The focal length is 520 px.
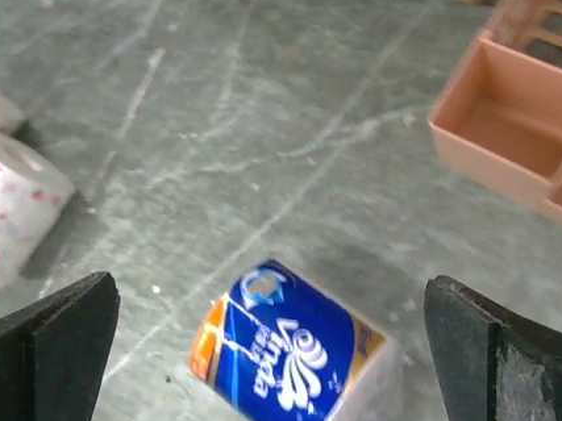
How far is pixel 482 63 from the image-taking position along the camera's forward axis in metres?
0.34

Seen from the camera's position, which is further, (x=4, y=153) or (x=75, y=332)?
(x=4, y=153)

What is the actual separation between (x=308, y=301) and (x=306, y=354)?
0.04m

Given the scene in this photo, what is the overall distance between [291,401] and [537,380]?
0.24 m

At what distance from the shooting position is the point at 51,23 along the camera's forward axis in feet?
1.92

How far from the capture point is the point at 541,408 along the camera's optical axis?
83 mm

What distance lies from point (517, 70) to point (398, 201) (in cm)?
13.1

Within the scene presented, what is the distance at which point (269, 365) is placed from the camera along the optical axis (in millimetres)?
315

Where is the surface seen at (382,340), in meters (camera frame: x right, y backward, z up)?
(0.064, -0.324, -0.082)

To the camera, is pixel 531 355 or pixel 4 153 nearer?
pixel 531 355

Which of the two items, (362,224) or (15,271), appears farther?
(15,271)

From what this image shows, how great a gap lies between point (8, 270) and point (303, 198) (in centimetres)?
28.9

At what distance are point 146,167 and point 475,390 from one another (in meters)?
0.43

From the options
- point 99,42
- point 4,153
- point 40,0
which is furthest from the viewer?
point 40,0

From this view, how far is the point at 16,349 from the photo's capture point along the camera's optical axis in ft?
0.30

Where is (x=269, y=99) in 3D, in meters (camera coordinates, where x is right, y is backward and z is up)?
(-0.010, -0.466, 0.099)

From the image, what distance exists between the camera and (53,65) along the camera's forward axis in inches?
22.53

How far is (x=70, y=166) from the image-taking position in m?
0.54

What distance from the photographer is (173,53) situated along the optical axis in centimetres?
51.5

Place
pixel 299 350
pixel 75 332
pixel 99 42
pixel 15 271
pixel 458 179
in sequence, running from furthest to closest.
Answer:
pixel 99 42 → pixel 15 271 → pixel 458 179 → pixel 299 350 → pixel 75 332

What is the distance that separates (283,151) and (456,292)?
335 mm

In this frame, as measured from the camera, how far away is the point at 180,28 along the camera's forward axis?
0.52m

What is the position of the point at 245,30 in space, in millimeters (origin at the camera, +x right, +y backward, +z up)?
(-33, -489, 168)
